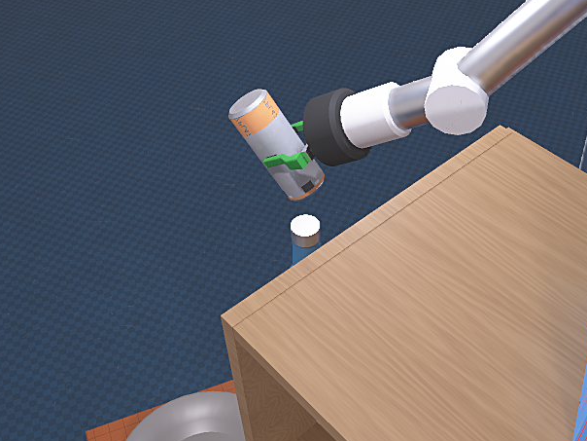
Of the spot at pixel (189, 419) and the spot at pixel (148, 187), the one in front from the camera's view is the spot at pixel (189, 419).
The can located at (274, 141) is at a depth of 0.86 m.
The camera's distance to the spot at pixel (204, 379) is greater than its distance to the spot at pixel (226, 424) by 0.77 m.
